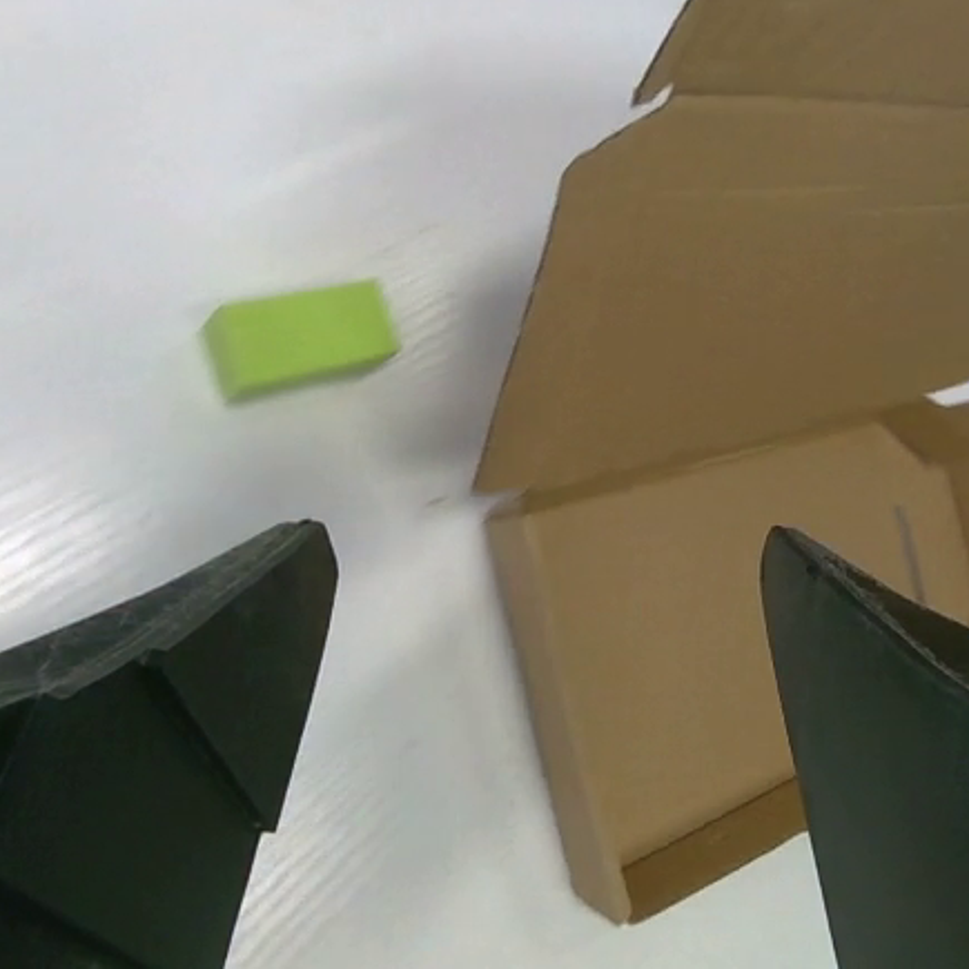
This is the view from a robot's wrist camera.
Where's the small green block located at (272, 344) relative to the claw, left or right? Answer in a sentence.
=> To grasp the small green block located at (272, 344), the jaws have to slide left.
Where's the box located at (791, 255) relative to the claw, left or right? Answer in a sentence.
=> To grasp the box located at (791, 255), the jaws have to slide right.
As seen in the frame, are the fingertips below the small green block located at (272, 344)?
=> Yes.
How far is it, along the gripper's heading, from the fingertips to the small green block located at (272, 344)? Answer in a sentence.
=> The forward distance from the fingertips along the gripper's axis to the small green block located at (272, 344) is 3.9in.
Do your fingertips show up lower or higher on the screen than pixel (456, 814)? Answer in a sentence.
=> The fingertips are higher in the picture.
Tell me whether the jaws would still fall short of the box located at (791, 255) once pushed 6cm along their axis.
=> Yes.
